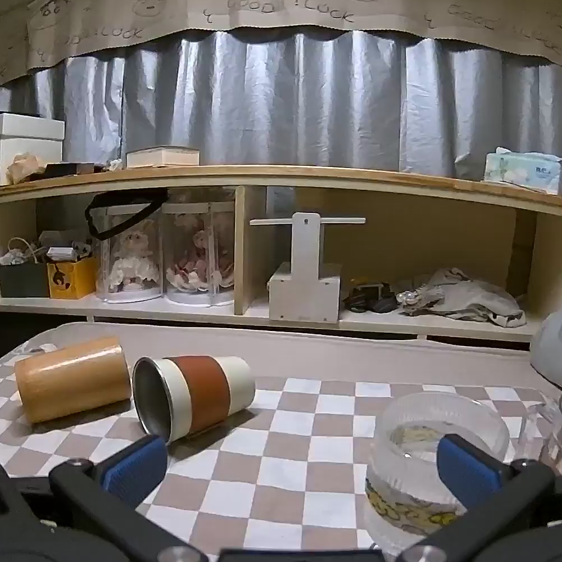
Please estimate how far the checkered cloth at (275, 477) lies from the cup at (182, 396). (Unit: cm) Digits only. 10.8
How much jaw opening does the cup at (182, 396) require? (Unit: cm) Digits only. 7.4
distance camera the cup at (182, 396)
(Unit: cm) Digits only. 35.7
